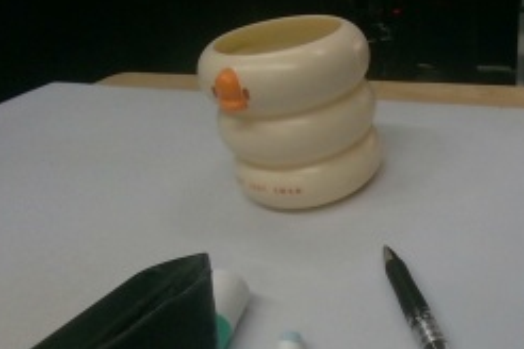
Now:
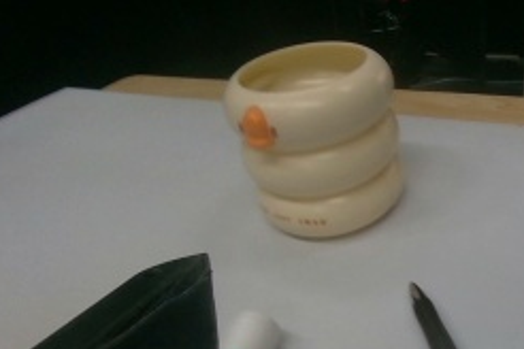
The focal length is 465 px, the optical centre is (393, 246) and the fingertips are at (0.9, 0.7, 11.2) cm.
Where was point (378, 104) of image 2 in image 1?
[352, 72]
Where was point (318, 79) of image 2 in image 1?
[292, 45]
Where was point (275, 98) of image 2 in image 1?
[249, 61]
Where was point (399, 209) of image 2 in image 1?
[376, 183]
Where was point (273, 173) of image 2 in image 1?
[247, 139]
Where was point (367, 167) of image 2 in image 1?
[343, 135]
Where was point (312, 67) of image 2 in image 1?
[289, 40]
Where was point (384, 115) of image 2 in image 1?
[360, 85]
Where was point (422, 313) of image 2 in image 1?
[394, 273]
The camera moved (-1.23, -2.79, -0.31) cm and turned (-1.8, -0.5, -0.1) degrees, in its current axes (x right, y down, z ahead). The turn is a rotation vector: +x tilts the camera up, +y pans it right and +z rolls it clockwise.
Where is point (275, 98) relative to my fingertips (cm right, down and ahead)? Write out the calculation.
In image 1: (249, 61)
Lens distortion: small
With the camera's turn undone = (249, 61) rotated by (1.8, 0.5, 0.1) degrees = (252, 44)
Parallax in y = 44 − 98 = -54 px
Pixels from centre = 44 − 246 = -202 px
Depth = (focal length × move down − pixels from centre × move ahead) / parallax = (465 × (-2.79) − (-202) × (-0.31)) / (-54) = (-1297.35 − 62.62) / (-54) = -1359.97 / (-54) = 25.2 cm
Right of the camera = (x − centre x) × depth / focal length = (275 − 393) × 25.2 / 465 = -6.4 cm
Down from the camera = (y − centre y) × depth / focal length = (98 − 246) × 25.2 / 465 = -8.0 cm
From the fingertips = (right, down, depth) − fingertips = (-6.4, -8.0, 25.2) − (0.9, 0.7, 11.2) = (-7.3, -8.7, 14.0) cm
If I closed now, would that point be between the fingertips? no
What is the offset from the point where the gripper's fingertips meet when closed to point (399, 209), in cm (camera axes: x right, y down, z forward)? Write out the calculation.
In image 1: (376, 183)
Lens distortion: small
With the camera's turn undone = (376, 183) rotated by (1.8, 0.5, 0.1) degrees = (380, 168)
Parallax in y = 168 − 209 = -41 px
Pixels from centre = 168 − 246 = -78 px
Depth = (focal length × move down − pixels from centre × move ahead) / parallax = (465 × (-2.79) − (-78) × (-0.31)) / (-41) = (-1297.35 − 24.18) / (-41) = -1321.53 / (-41) = 32.2 cm
Right of the camera = (x − centre x) × depth / focal length = (399 − 393) × 32.2 / 465 = 0.4 cm
Down from the camera = (y − centre y) × depth / focal length = (209 − 246) × 32.2 / 465 = -2.6 cm
From the fingertips = (right, down, depth) − fingertips = (0.4, -2.6, 32.2) − (0.9, 0.7, 11.2) = (-0.5, -3.3, 21.0) cm
If I closed now, would that point be between the fingertips? no
